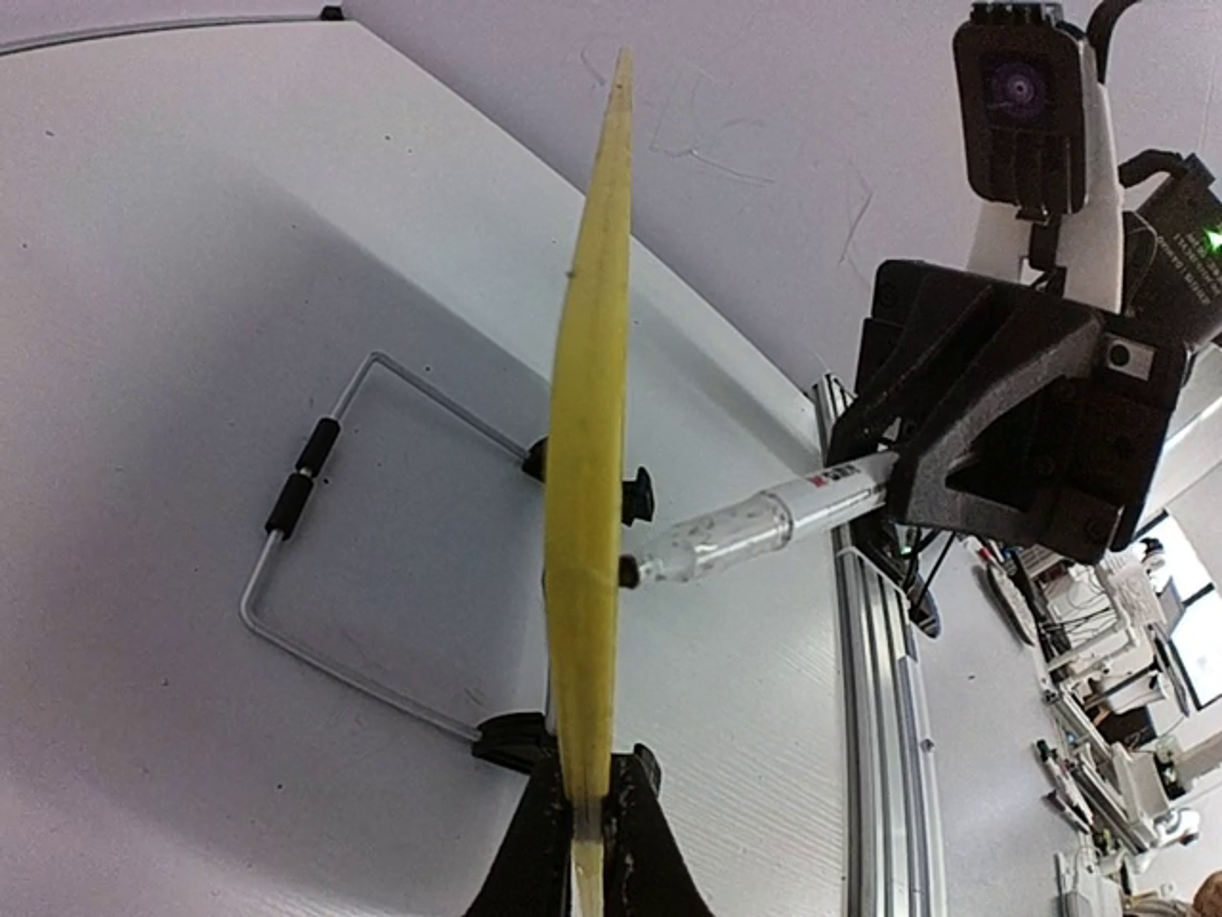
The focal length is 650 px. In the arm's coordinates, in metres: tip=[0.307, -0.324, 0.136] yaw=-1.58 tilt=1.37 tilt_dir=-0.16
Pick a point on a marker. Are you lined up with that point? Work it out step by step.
Marker: at (778, 516)
Spot straight below the gripper: (344, 875)
Error right in the picture ≈ 0.005 m
Error up in the picture ≈ 0.028 m
Picture right, in the arm's axes = (cos(yaw), sin(yaw)) = (cos(-1.58), sin(-1.58)) = (-0.009, -1.000)
Picture up, in the arm's axes = (-sin(yaw), cos(yaw)) = (1.000, -0.009)
Move = error right × picture right + error up × picture up = 0.005 × (-0.009, -1.000) + 0.028 × (1.000, -0.009) = (0.028, -0.005) m
New position = tip + move = (0.307, -0.324) + (0.028, -0.005) = (0.335, -0.329) m
Length of the move = √(0.028² + (-0.005)²) = 0.028 m
Lined up (within 0.02 m)? 0.028 ≥ 0.02, so no
